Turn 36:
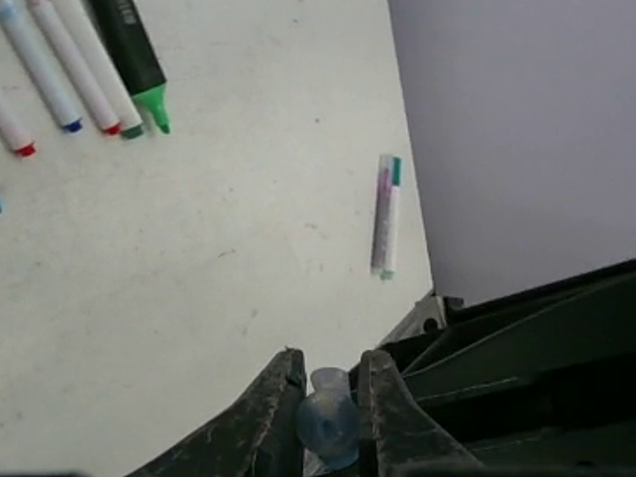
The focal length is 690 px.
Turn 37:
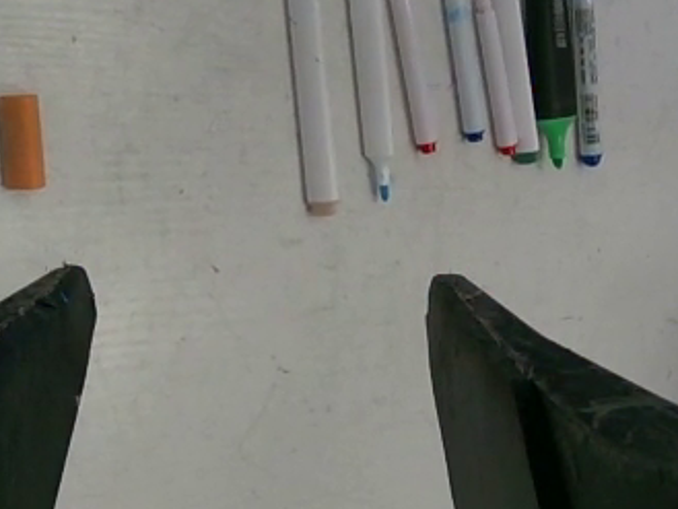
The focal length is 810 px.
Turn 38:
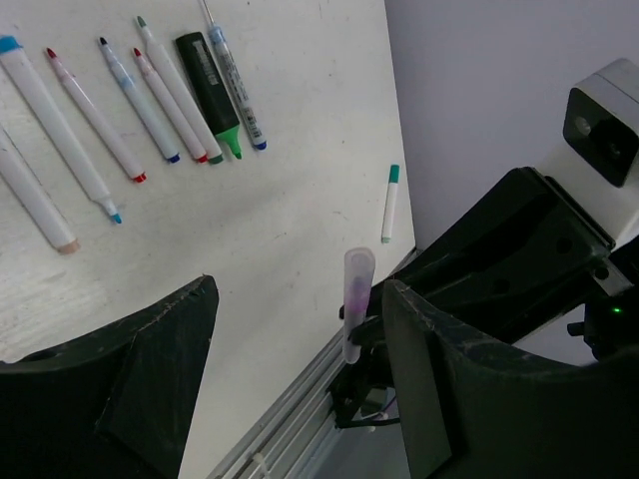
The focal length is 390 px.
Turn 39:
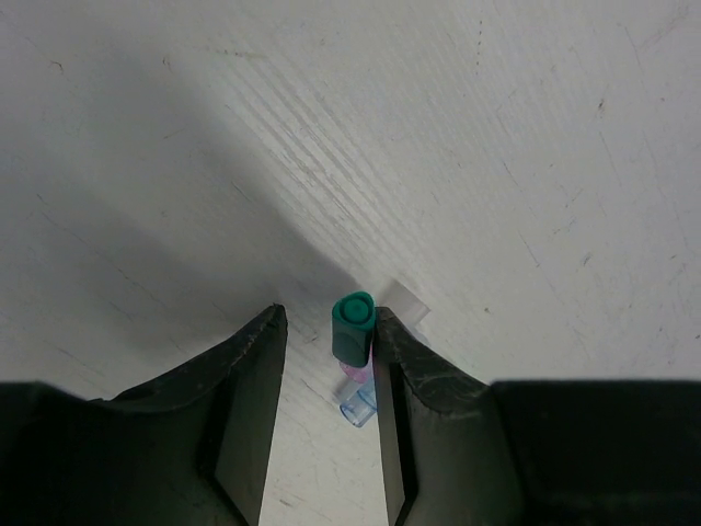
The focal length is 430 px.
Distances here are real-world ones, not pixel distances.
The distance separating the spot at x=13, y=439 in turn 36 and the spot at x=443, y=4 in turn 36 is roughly 613 mm.
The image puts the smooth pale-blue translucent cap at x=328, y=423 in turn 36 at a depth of 116 mm.
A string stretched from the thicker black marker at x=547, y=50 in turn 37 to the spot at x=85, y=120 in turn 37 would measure 238 mm.
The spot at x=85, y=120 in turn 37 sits 269 mm from the camera.
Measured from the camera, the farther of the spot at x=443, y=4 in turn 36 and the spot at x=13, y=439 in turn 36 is the spot at x=443, y=4 in turn 36.
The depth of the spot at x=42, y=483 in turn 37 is 123 mm.
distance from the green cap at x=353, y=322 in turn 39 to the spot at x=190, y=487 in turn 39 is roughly 76 mm
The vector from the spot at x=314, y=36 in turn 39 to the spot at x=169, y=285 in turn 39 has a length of 87 mm.
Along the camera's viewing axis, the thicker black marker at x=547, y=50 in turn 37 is 403 mm out.
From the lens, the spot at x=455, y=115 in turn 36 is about 775 mm away.
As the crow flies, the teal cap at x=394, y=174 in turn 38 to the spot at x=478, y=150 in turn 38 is 164 mm.
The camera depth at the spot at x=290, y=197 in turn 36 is 536 mm.
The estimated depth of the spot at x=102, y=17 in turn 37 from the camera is 267 mm.
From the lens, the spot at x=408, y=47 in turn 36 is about 775 mm away.
